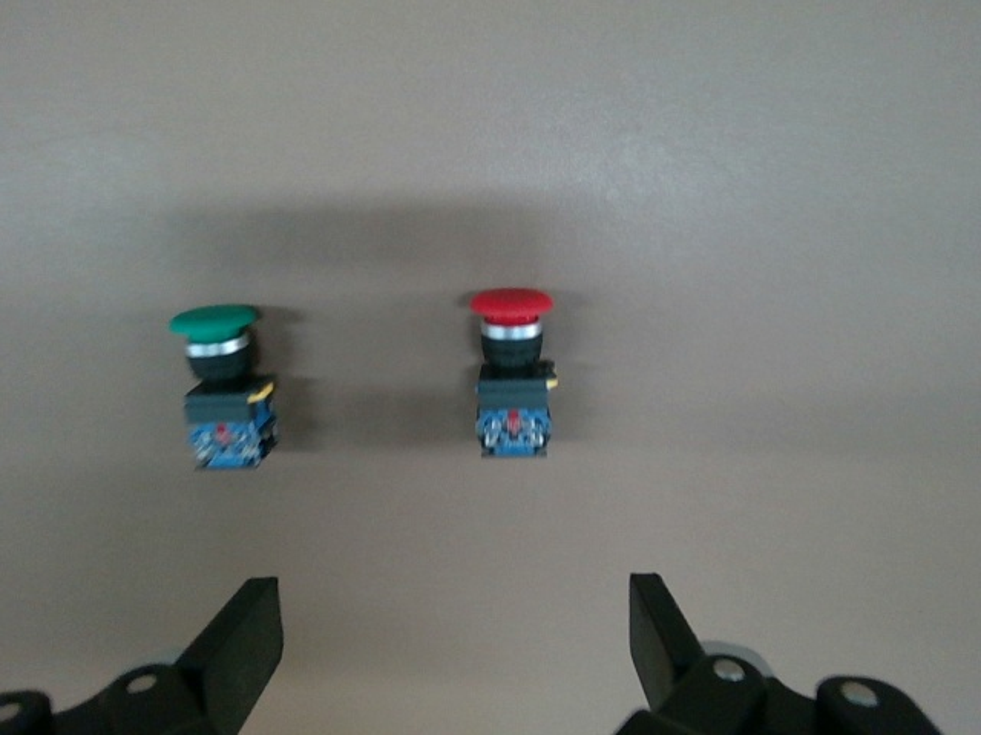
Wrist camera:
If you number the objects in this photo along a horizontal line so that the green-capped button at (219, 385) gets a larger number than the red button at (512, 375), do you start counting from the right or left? right
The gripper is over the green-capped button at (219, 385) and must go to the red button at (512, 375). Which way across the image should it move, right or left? right
